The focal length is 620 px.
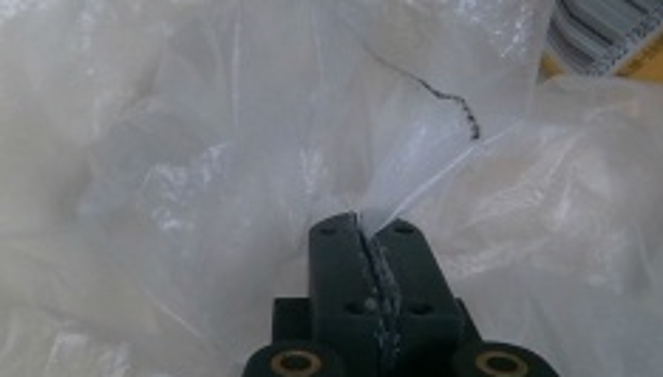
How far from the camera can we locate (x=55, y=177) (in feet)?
0.384

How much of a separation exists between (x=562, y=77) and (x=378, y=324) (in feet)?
0.175

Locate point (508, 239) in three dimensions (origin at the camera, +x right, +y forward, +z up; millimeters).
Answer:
(34, 118, -10)

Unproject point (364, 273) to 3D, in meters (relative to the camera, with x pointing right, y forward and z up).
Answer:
(0.005, 0.090, -0.012)

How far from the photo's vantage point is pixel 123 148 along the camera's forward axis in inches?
4.57

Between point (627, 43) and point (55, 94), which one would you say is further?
point (55, 94)

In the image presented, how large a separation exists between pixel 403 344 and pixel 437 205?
0.044 metres

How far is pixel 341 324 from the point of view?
79 millimetres

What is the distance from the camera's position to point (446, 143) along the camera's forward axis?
11.1cm

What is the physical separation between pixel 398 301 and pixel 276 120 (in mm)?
48

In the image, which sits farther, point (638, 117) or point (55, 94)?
point (55, 94)

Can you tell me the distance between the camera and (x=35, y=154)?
0.420 ft

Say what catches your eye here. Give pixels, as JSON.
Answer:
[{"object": "thin clear crinkled plastic bag", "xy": [174, 157]}]

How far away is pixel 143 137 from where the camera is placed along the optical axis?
11.6 centimetres

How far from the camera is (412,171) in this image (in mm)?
113

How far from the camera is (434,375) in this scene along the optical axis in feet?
0.259

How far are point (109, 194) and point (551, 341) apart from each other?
8.8 cm
